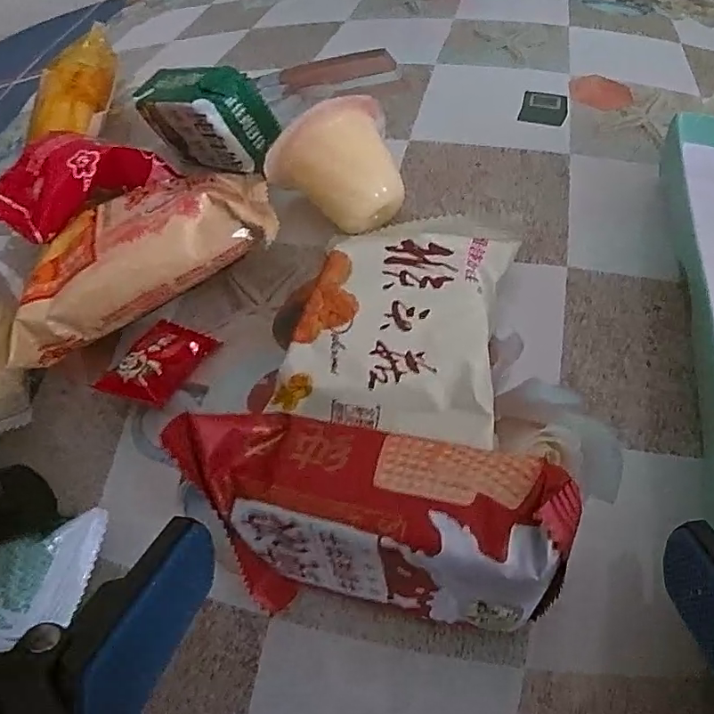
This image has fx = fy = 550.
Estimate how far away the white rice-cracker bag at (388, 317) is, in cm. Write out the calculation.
Actual size ≈ 5.4 cm
Edge pixels: (301, 302), (492, 336)
Size in pixels = √((492 - 301)² + (336 - 302)²) = 194 px
Distance from the camera = focal length × actual size / size in pixels = 550 × 5.4 / 194 = 15.3 cm
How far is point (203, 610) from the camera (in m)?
0.128
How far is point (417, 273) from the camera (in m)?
0.155
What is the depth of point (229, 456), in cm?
10.4
